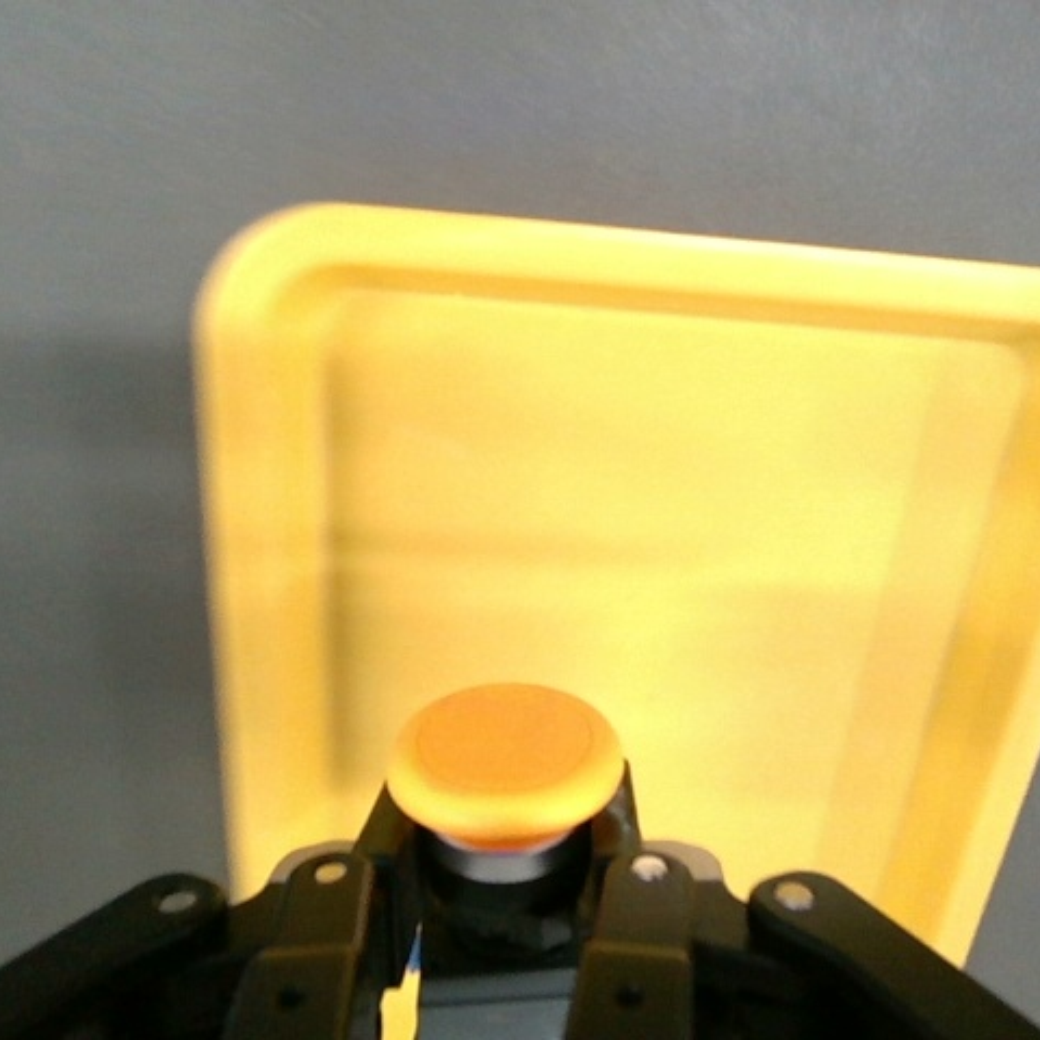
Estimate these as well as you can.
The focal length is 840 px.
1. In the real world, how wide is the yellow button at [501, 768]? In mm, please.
Probably around 36 mm.
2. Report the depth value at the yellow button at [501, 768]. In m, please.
Around 0.126 m.
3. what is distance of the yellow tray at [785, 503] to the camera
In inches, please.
Its depth is about 10.8 in.
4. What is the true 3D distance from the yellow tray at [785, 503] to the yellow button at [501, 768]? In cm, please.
Best guess: 17.6 cm.
